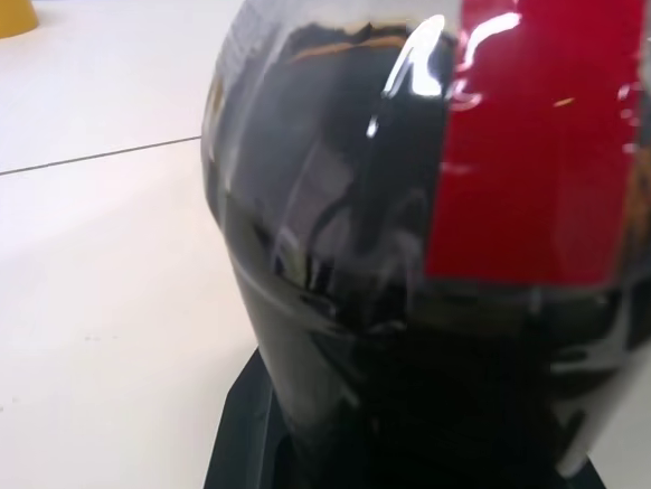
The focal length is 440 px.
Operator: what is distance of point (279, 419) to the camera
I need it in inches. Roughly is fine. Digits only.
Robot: 3
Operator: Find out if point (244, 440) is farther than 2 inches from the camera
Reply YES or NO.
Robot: YES
